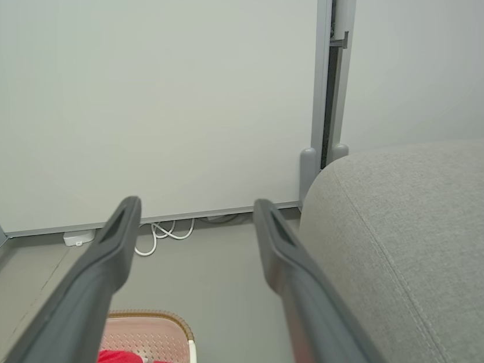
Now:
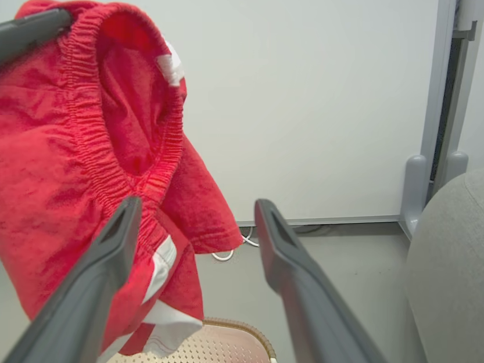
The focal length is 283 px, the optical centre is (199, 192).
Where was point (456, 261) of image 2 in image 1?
[324, 233]
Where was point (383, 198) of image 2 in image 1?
[282, 187]
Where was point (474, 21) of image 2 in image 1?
[346, 31]
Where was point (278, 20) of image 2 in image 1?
[181, 22]
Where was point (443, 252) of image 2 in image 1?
[317, 226]
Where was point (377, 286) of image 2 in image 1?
hidden
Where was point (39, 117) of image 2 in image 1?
moved
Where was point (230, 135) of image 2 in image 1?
[144, 132]
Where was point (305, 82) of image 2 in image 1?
[210, 81]
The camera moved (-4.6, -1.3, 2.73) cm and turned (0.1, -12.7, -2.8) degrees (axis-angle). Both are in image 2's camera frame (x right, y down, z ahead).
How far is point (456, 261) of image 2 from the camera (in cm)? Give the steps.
Match in image 1: (324, 233)
Lens distortion: too large to triangulate
Depth by eye ≈ 31.6 cm
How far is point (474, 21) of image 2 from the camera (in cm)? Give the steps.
Match in image 1: (346, 31)
Lens distortion: too large to triangulate
Depth by eye ≈ 46.9 cm
